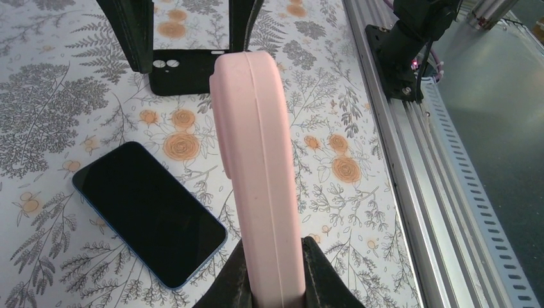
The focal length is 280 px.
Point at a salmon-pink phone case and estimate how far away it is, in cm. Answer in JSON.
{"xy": [248, 96], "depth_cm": 5.4}
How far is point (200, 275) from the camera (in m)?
0.248
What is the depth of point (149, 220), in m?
0.255
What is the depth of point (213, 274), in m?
0.251
